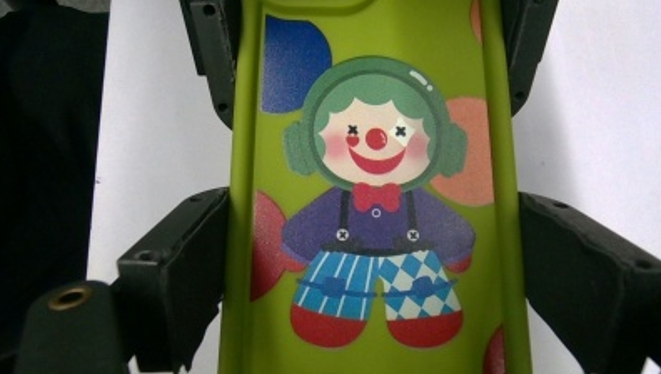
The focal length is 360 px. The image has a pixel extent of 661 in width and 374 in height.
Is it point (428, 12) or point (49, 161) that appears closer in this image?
point (428, 12)

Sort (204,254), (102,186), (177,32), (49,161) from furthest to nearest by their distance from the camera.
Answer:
1. (49,161)
2. (177,32)
3. (102,186)
4. (204,254)

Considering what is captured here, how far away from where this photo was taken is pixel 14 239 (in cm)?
26.3

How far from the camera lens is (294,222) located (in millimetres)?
82

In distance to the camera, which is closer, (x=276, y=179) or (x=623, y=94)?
(x=276, y=179)

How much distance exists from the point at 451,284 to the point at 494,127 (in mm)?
37

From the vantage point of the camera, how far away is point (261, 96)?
87 millimetres

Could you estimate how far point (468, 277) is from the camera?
0.262ft

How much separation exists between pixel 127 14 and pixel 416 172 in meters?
0.229

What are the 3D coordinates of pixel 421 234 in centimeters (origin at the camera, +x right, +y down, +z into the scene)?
(2.0, 1.1, 8.1)

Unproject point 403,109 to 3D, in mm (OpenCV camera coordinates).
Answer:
(17, -18, 85)

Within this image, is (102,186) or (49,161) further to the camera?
(49,161)

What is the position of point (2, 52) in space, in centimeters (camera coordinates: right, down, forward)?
(-25.8, -10.6, 28.6)

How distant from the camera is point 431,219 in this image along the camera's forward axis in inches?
3.21

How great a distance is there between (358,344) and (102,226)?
0.569ft

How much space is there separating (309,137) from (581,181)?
201mm

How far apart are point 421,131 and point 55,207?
295 mm

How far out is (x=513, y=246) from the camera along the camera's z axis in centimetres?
8.0

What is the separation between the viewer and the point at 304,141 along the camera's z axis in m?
0.085

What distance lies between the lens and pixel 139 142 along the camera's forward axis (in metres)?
0.206

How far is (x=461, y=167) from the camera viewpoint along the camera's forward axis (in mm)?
83

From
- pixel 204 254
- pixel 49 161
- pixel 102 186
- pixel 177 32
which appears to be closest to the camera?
pixel 204 254
